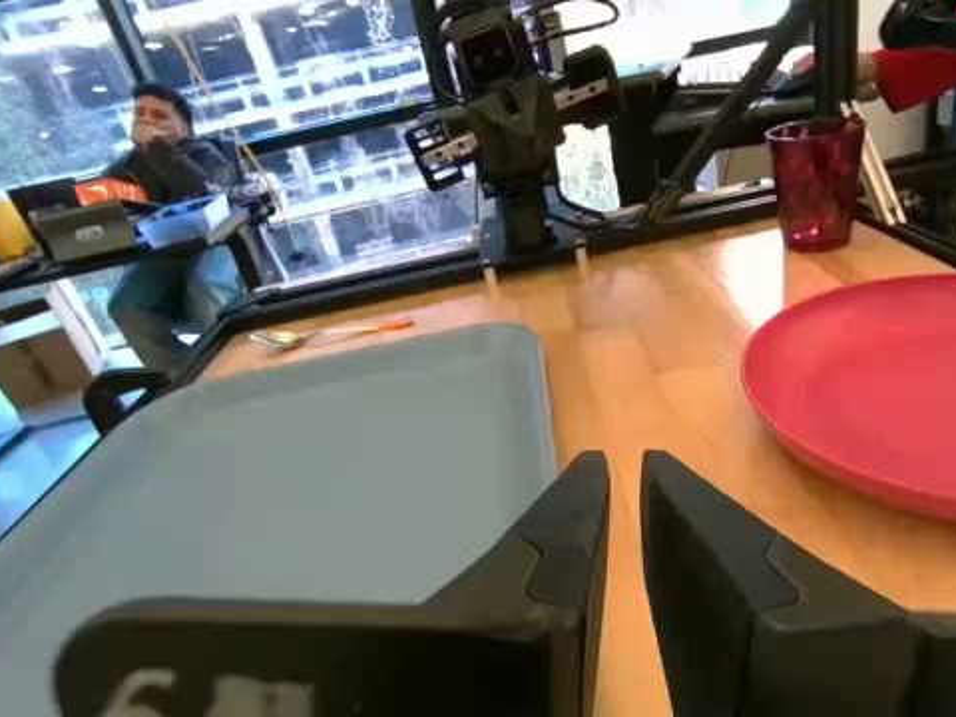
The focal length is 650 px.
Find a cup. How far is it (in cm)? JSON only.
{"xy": [817, 146], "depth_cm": 62.0}
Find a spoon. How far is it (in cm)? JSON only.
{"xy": [281, 339], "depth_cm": 71.5}
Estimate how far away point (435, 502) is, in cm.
40.0
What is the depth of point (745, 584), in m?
0.062
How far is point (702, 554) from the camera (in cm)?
7.1
